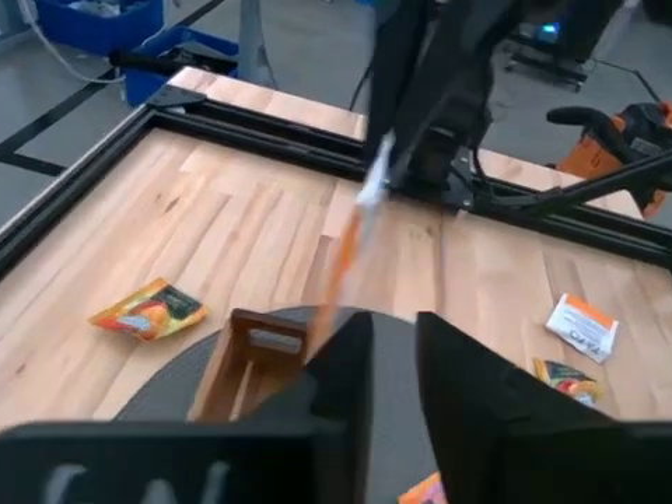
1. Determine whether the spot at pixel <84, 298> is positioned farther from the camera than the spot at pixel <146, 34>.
no
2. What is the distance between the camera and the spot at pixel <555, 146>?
2.66 m
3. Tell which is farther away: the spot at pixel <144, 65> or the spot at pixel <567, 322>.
the spot at pixel <144, 65>
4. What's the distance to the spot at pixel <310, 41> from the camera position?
3.06 m
